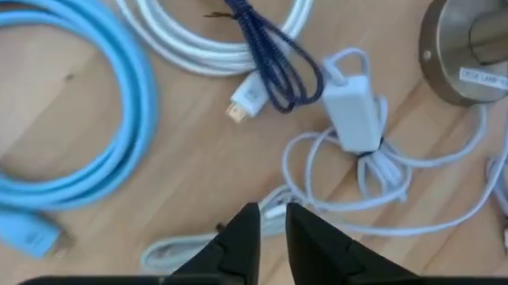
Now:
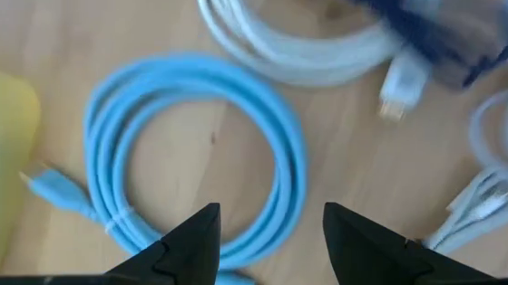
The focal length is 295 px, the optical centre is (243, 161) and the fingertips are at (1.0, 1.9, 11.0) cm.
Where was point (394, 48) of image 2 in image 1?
[252, 67]
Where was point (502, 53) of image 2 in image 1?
[313, 96]
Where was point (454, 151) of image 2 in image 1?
[270, 164]
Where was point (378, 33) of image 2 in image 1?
[244, 49]
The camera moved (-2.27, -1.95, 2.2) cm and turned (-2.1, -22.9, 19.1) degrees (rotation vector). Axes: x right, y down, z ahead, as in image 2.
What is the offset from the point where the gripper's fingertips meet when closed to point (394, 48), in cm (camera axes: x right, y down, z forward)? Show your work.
Same point in image 1: (252, 67)
Lens distortion: small
Corrected for the turn = (252, 67) rotated by (2.1, 22.9, -19.1) degrees = (339, 29)
Disparity in x = 339 − 394 = -55 px
Pixels from centre = 339 − 243 = 96 px
Depth = (focal length × move right − pixels from centre × move ahead) ÷ disparity = (295 × (-2.27) − 96 × 2.2) ÷ (-55) = (-669.65 − 211.2) ÷ (-55) = -880.85 ÷ (-55) = 16.0 cm
Right of the camera = (x − centre x) × depth ÷ focal length = (394 − 243) × 16.0 ÷ 295 = 8.2 cm
Down from the camera = (y − centre y) × depth ÷ focal length = (48 − 161) × 16.0 ÷ 295 = -6.1 cm
Offset = (right, down, depth) − fingertips = (8.2, -6.1, 16.0) − (1.0, 1.9, 11.0) = (7.2, -8.0, 5.0) cm
If I closed now, would that point be between the fingertips? no
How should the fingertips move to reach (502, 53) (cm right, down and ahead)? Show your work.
Same point in image 1: (313, 96)
Lens distortion: small
Corrected for the turn = (313, 96) rotated by (2.1, 22.9, -19.1) degrees = (423, 26)
Disparity in x = 423 − 502 = -79 px
Pixels from centre = 423 − 243 = 180 px
Depth = (focal length × move right − pixels from centre × move ahead) ÷ disparity = (295 × (-2.27) − 180 × 2.2) ÷ (-79) = (-669.65 − 396) ÷ (-79) = -1065.65 ÷ (-79) = 13.5 cm
Right of the camera ≈ 12.0 cm
Down from the camera ≈ -5.0 cm
Offset = (right, down, depth) − fingertips = (12.0, -5.0, 13.5) − (1.0, 1.9, 11.0) = (11.0, -6.9, 2.5) cm
If I closed now, would that point be between the fingertips? no
